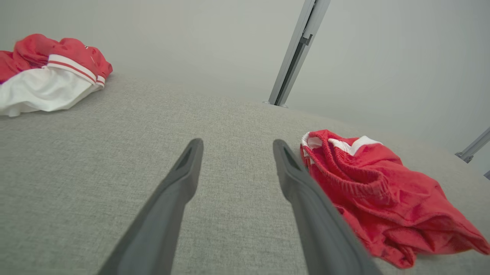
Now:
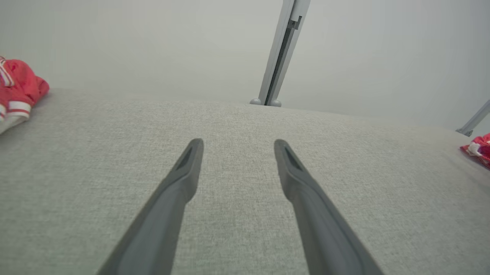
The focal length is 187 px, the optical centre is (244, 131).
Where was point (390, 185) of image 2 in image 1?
hidden
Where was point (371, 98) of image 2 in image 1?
[372, 112]
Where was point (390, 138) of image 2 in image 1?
hidden
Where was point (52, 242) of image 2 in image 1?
[131, 155]
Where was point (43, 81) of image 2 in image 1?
[109, 65]
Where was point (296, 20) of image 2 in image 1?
[307, 37]
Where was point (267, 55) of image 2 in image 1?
[279, 64]
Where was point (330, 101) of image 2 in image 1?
[333, 110]
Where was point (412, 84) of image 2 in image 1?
[412, 103]
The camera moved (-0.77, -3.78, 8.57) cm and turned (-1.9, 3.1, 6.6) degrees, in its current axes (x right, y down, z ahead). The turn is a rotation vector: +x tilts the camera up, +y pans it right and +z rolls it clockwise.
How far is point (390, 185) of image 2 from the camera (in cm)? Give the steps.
Same point in image 1: hidden, so can't triangulate
Estimated depth ~ 21.1 cm
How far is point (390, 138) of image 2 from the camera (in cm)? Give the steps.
Same point in image 1: hidden, so can't triangulate
Estimated depth ~ 31.6 cm
